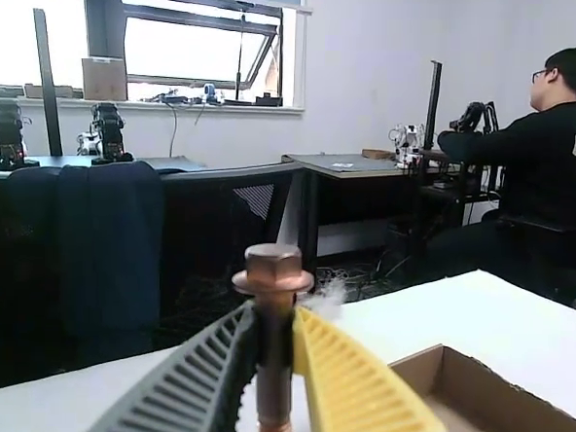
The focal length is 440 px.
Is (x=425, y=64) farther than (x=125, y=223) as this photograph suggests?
Yes

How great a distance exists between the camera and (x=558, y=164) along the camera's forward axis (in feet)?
4.642

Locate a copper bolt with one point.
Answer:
[272,279]

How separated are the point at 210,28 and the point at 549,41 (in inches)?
74.64

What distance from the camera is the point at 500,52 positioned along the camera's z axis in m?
2.705

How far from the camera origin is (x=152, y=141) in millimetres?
2253

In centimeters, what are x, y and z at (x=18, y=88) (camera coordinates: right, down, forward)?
(-113.1, -53.8, 188.0)

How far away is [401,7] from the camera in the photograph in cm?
264.1

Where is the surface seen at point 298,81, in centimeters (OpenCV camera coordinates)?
(5.7, -75.3, 247.0)

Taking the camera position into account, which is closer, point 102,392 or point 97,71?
point 102,392

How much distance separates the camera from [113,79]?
2013 millimetres

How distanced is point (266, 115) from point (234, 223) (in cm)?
174.1

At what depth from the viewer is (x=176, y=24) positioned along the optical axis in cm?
220.7

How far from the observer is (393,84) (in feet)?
8.938

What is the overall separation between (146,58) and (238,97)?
1.618 ft

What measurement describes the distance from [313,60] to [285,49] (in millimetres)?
181

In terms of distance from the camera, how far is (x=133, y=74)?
2173mm

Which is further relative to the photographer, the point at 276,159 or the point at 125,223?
the point at 276,159
